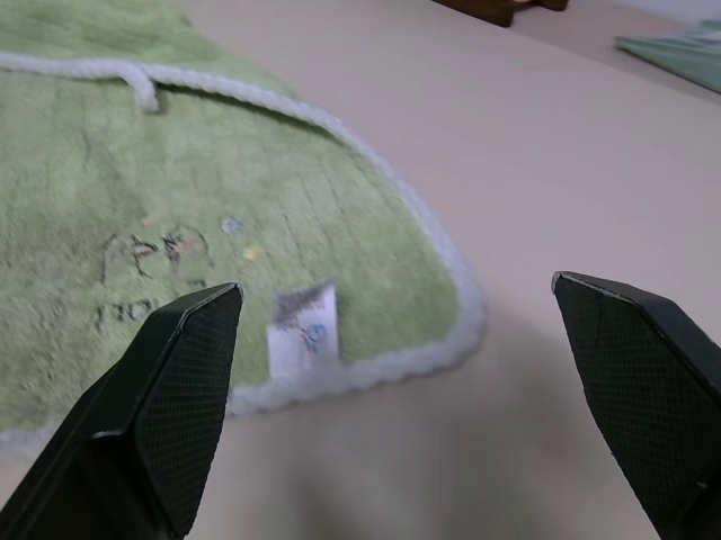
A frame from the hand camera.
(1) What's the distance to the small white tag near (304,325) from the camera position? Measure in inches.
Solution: ~6 inches
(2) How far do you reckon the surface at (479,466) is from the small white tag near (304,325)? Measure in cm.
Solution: ~7 centimeters
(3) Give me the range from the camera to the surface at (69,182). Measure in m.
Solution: ~0.19 meters
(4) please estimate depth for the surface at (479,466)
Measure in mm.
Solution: ~124 millimeters
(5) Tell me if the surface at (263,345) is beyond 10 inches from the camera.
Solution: no
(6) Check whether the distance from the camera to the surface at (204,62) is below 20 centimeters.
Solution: no
